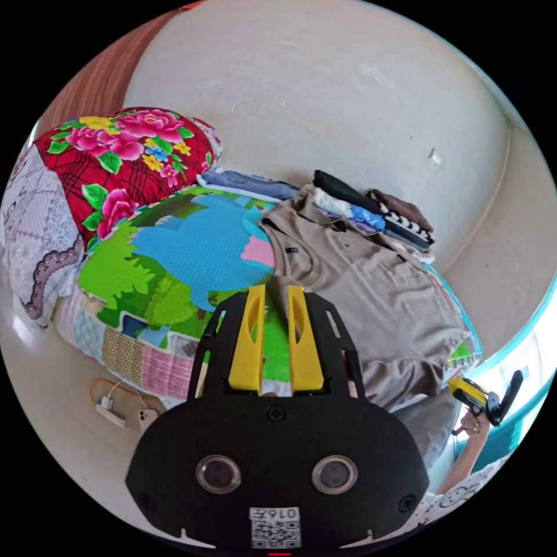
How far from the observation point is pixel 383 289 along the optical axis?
1.145 feet

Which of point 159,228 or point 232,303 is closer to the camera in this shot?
point 232,303

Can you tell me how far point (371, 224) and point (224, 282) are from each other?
64.7 cm

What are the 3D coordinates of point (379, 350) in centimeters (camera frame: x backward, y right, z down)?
(-22.2, 15.8, 10.6)

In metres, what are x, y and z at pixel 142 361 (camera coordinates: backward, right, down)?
(-0.144, -0.169, 0.094)

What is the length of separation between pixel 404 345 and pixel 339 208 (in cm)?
53.2

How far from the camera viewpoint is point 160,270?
202 millimetres

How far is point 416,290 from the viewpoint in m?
0.412

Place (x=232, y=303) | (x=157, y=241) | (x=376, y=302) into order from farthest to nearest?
(x=376, y=302) → (x=157, y=241) → (x=232, y=303)

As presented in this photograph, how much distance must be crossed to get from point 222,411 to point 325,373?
0.044m

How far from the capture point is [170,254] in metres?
0.227

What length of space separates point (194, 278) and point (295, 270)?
17.4cm

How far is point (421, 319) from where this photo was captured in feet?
1.018

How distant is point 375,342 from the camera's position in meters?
0.232

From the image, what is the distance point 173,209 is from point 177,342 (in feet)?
1.044

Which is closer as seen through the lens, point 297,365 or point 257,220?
point 297,365

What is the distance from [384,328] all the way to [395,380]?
3.74 inches

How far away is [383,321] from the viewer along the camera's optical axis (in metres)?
0.271

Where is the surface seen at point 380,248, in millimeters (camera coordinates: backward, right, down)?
(-523, 365, -129)

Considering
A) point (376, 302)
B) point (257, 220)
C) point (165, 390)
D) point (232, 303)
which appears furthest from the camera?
point (257, 220)

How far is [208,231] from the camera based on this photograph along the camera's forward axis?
0.989ft

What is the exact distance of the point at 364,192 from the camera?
82.5 centimetres

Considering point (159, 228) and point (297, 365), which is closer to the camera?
point (297, 365)
